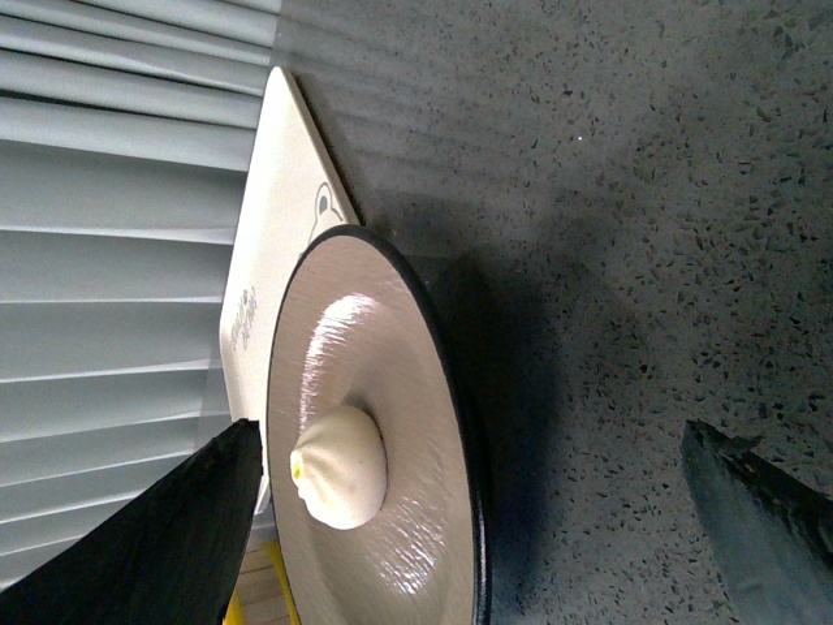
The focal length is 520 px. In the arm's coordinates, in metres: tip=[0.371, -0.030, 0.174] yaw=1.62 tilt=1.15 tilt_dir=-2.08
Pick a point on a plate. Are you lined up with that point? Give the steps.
Plate: at (357, 344)
Where the gripper would land if lowered vertically: (700, 404)
Error right in the image ≈ -0.169 m
Error up in the image ≈ 0.005 m
Image right, in the arm's axes = (cos(yaw), sin(yaw)) = (cos(1.62), sin(1.62)) = (-0.049, 0.999)
Image up, in the arm's axes = (-sin(yaw), cos(yaw)) = (-0.999, -0.049)
Move = error right × image right + error up × image up = -0.169 × (-0.049, 0.999) + 0.005 × (-0.999, -0.049) = (0.003, -0.169) m
Target = tip + move = (0.371, -0.030) + (0.003, -0.169) = (0.374, -0.199) m
Distance to move = √(0.003² + (-0.169)²) = 0.169 m
Lined up (within 0.02 m)? 0.169 ≥ 0.02, so no
